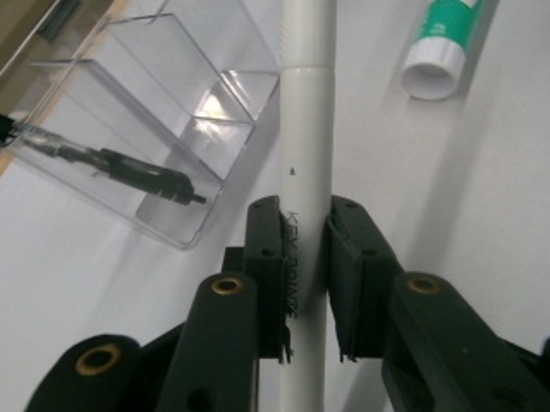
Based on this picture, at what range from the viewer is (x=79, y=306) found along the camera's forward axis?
0.722 ft

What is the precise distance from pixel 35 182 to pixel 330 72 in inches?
12.34

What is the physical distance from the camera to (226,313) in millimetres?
63

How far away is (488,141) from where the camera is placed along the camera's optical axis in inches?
6.26

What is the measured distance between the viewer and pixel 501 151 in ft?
0.508

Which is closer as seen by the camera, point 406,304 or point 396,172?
point 406,304

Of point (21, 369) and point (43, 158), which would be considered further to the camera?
point (21, 369)

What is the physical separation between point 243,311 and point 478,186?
127mm

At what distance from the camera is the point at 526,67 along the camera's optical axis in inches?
6.58

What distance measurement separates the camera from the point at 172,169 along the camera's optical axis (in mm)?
177

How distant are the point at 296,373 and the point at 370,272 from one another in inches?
1.56

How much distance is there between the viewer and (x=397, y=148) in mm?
177

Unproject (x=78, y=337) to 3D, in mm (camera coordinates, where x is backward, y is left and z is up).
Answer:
(-209, 113, -76)

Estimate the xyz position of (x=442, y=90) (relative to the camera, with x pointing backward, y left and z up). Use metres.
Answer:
(-0.173, -0.077, 0.053)

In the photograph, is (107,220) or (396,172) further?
(107,220)

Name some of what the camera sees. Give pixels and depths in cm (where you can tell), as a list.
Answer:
- black pen [54,146]: 13.1 cm
- clear organizer [157,121]
- white pen [308,129]: 8.8 cm

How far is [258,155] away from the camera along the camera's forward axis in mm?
213

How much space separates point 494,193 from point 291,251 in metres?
0.100
